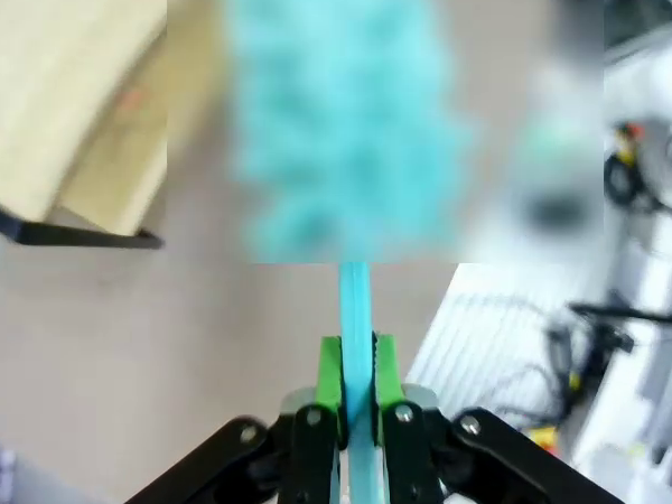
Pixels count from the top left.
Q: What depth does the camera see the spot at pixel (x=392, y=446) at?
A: 8.7 centimeters.
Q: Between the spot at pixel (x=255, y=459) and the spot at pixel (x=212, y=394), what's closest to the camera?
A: The spot at pixel (x=255, y=459).
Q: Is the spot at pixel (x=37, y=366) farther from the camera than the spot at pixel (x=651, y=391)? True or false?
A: False.
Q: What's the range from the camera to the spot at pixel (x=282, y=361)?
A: 51.5 centimeters.
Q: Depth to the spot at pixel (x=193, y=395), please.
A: 48.5 centimeters.
